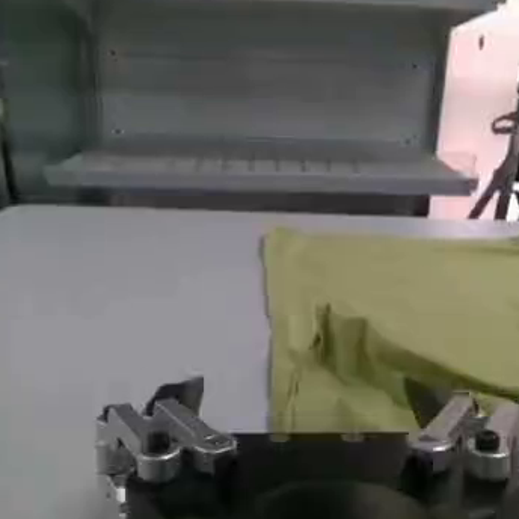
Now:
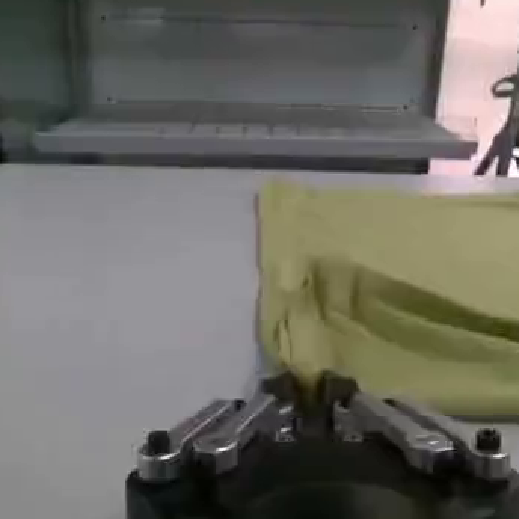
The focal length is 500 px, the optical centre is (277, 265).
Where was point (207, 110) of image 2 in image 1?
[213, 144]
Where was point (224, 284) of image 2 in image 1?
[233, 333]
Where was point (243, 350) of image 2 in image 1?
[253, 402]
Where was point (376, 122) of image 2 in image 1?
[378, 158]
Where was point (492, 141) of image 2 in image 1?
[492, 175]
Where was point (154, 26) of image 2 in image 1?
[164, 63]
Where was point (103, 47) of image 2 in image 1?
[114, 83]
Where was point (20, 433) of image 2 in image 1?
[46, 485]
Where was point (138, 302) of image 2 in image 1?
[152, 351]
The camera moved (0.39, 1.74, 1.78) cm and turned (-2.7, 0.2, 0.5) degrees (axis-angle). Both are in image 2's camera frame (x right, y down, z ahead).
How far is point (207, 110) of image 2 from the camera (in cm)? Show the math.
Same point in image 1: (213, 144)
Lens distortion: small
Corrected for the turn = (213, 144) rotated by (2.7, -0.2, -0.5) degrees = (209, 119)
Disparity in y = 119 - 110 = 9 px, too small to triangulate
Depth: about 122.7 cm
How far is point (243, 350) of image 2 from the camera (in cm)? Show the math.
Same point in image 1: (253, 402)
Lens distortion: small
Corrected for the turn = (253, 402) rotated by (2.7, -0.2, -0.5) degrees = (253, 377)
Disparity in y = 377 - 350 = 27 px
Pixels from centre = 377 - 265 = 112 px
Depth = (focal length * move down - pixels from centre * move ahead) / disparity = (500 * 1.74 - 112 * 1.78) / 27 = (870 - 199.36) / 27 = 670.64 / 27 = 24.8 cm
